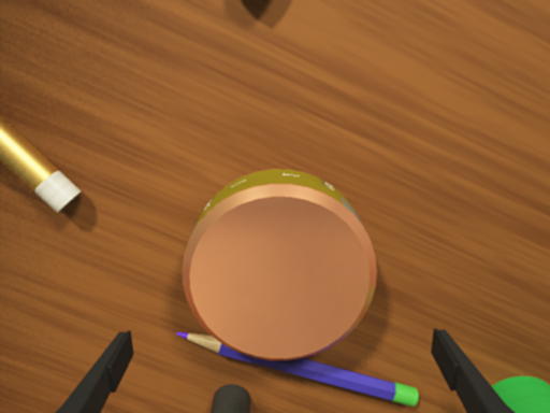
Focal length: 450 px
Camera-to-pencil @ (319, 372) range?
I'd say 23.8 cm.
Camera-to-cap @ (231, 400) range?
I'd say 23.9 cm.
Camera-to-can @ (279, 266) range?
I'd say 19.0 cm.
